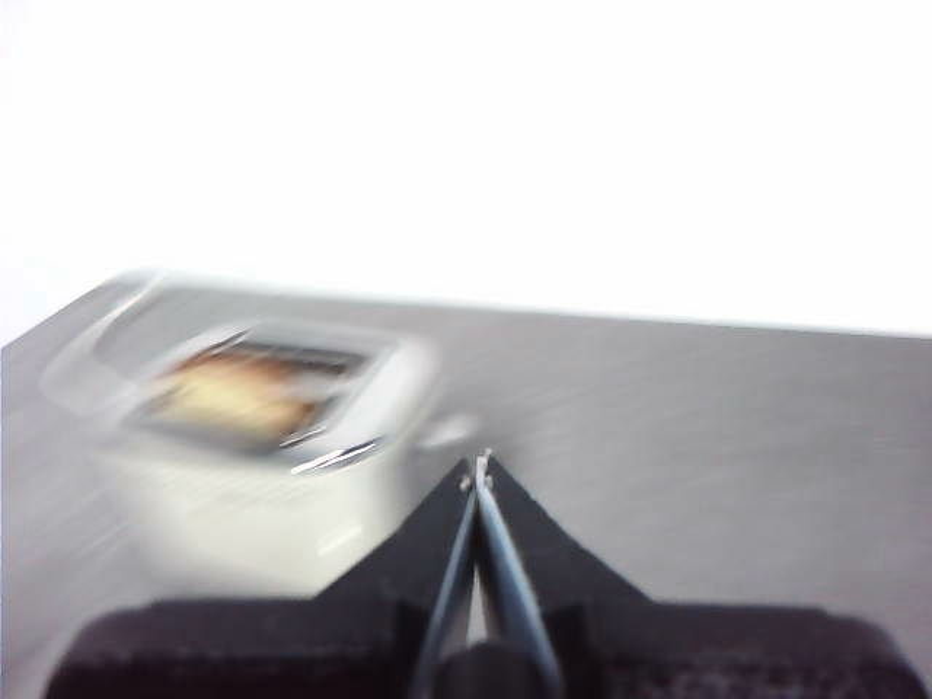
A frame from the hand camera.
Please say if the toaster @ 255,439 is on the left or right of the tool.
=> left
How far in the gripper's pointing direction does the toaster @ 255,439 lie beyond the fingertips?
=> 311 millimetres
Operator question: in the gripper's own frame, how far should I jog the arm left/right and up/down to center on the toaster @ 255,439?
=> left: 159 millimetres / down: 159 millimetres
